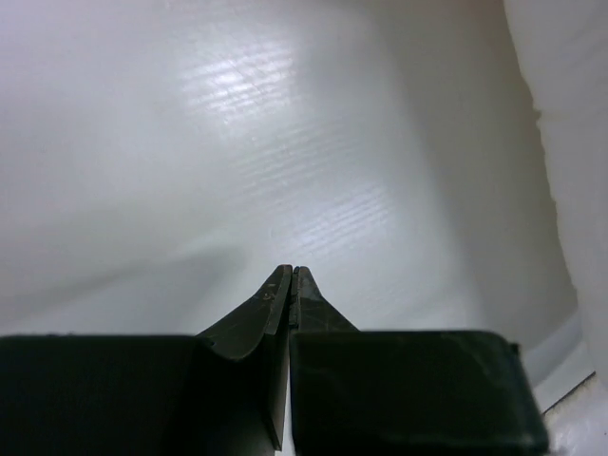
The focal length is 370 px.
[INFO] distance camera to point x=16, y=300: 15 cm
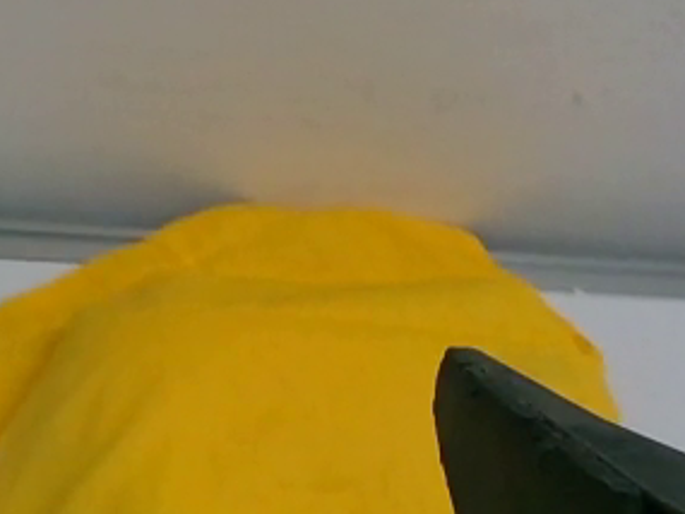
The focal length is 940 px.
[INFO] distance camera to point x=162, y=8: 64 cm
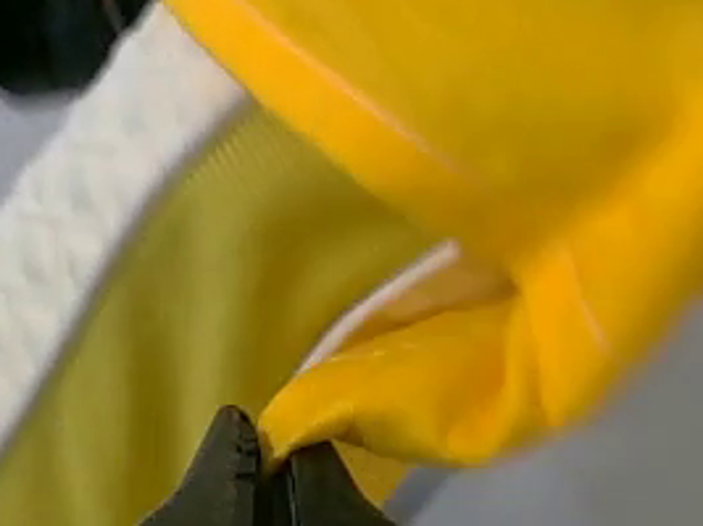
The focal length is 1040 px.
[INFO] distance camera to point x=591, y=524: 67 cm
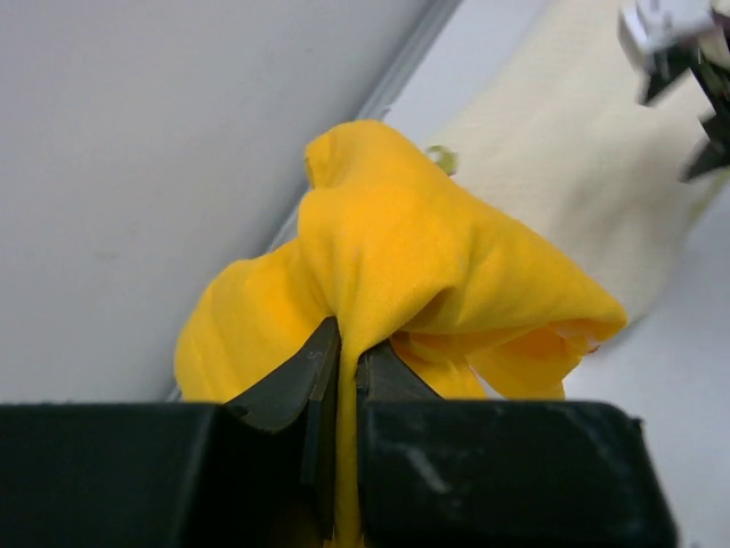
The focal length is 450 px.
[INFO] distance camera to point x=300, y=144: 69 cm
